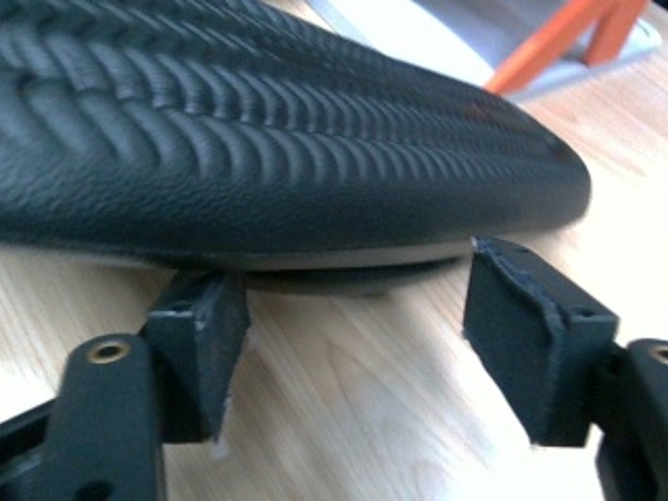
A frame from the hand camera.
Could you estimate how far the spot at pixel (x=420, y=44) is from the camera?
Answer:
26.5cm
Which is more close to camera, the spot at pixel (x=26, y=403) or the spot at pixel (x=410, y=353)?
Answer:
the spot at pixel (x=26, y=403)
What's the camera's distance to the spot at pixel (x=428, y=28)?
Answer:
27.8cm
Is the spot at pixel (x=30, y=314) nearer to the camera than the spot at pixel (x=61, y=140), or the other way round?
Answer:
the spot at pixel (x=61, y=140)
From the camera, how far is the spot at pixel (x=556, y=458)?
Answer:
15.8cm
Using depth, how far is the spot at pixel (x=410, y=353) from the spot at pixel (x=428, y=28)?
Answer:
20.8cm
How far are the spot at pixel (x=61, y=140) and the spot at pixel (x=420, y=44) from each other?
Answer:
24.2cm
